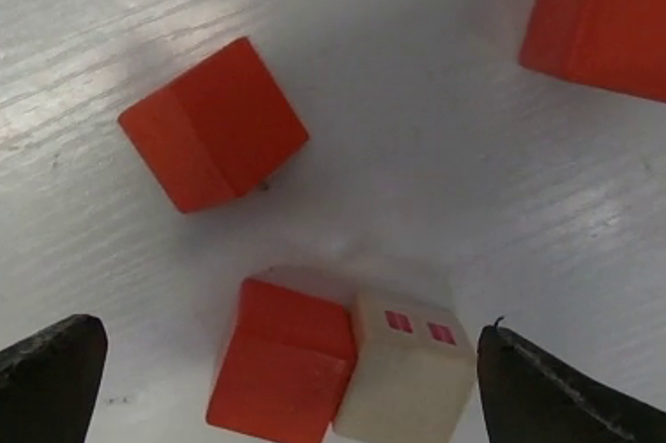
Q1. Are my fingertips within 6 inches of the red-orange cube near (x=629, y=2)? (Y/N)
A1. Y

Q2. How far is the red block near (x=292, y=352) in front of your fingers, counting only the direction they point?
A2. 0.2 inches

Q3. Depth reading at the pale tan cube near (x=414, y=376)?
A3. 6.6 inches

Q4. is the gripper right of the pale tan cube near (x=414, y=376)
(Y/N)
A4. N

